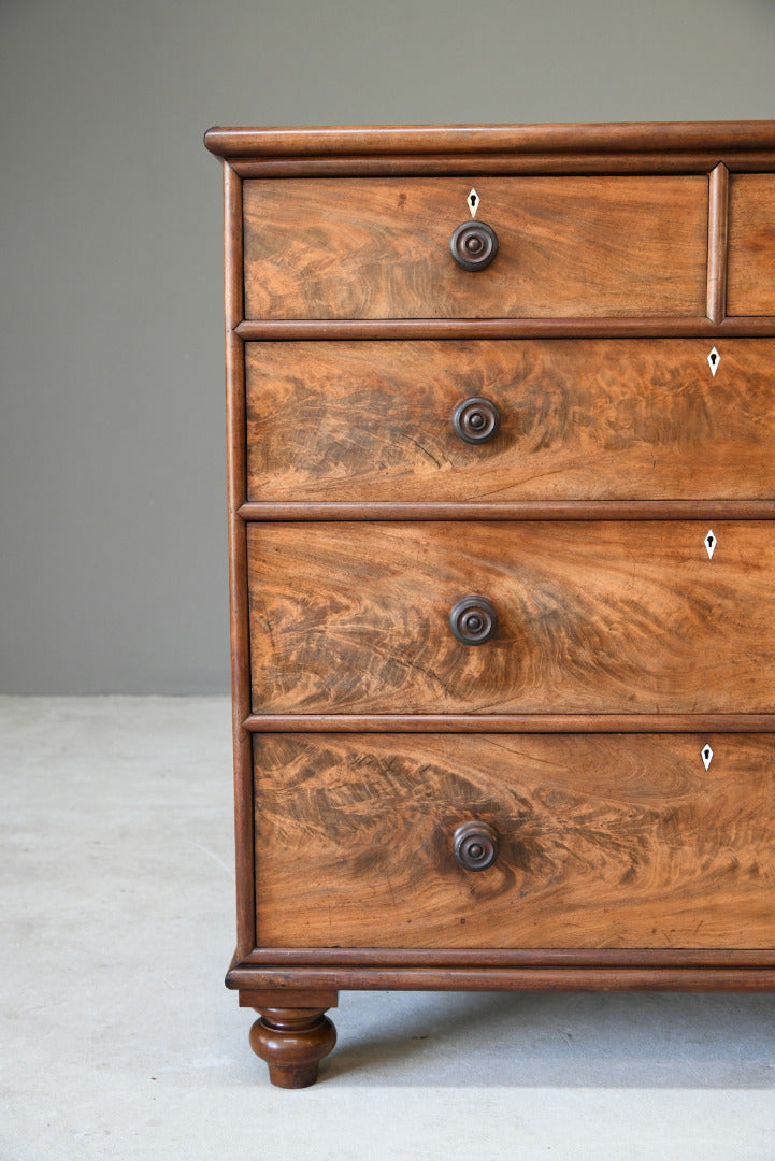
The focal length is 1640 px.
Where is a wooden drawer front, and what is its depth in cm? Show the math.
Position in the image: (526, 271)
Edge pixels: (247, 249), (706, 246)
Size in the image = √((706 − 247)² + (249 − 246)²) = 459 px
Real size ≈ 53.0 cm
Depth = focal length × real size / size in the image = 1640 × 53.0 / 459 = 189.4 cm
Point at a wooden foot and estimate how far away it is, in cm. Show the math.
Position in the image: (292, 1043)
Edge pixels: (289, 1007), (297, 1087)
Size in the image = √((297 − 289)² + (1087 − 1007)²) = 80 px
Real size ≈ 9.6 cm
Depth = focal length × real size / size in the image = 1640 × 9.6 / 80 = 196.8 cm
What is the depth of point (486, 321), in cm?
190.1
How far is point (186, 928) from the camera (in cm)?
245.0
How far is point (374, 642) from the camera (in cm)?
194.3
